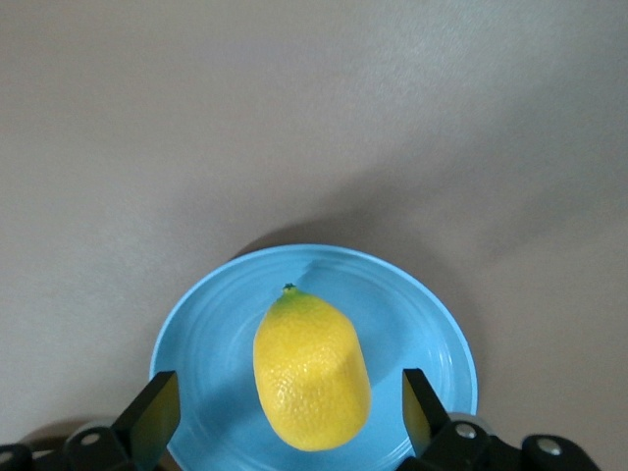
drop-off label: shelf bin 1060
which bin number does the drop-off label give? bin 1060
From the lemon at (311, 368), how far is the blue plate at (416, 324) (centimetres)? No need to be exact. 8 centimetres
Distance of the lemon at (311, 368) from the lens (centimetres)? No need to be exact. 18 centimetres
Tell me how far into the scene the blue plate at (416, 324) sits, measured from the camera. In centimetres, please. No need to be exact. 23 centimetres
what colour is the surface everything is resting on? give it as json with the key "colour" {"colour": "grey"}
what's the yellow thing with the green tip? a lemon
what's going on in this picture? a yellow lemon sits on a round blue plate on a plain grey surface, with the gripper's two dark fingers at the bottom edge.
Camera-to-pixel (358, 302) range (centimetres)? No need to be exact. 23 centimetres
